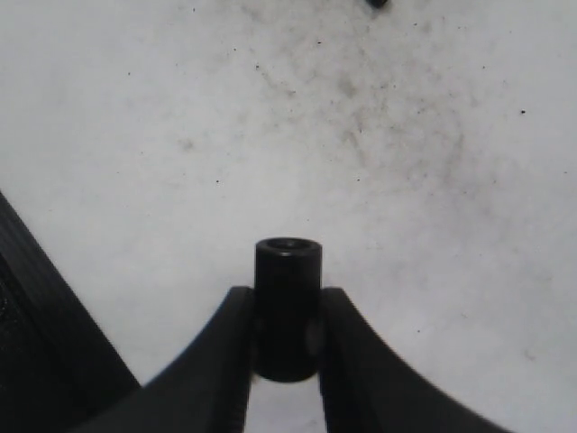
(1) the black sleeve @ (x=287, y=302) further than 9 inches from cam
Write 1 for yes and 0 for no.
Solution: 0
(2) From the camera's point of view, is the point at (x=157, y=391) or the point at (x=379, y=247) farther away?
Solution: the point at (x=379, y=247)
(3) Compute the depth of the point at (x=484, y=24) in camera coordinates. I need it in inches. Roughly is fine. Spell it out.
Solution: fifteen inches
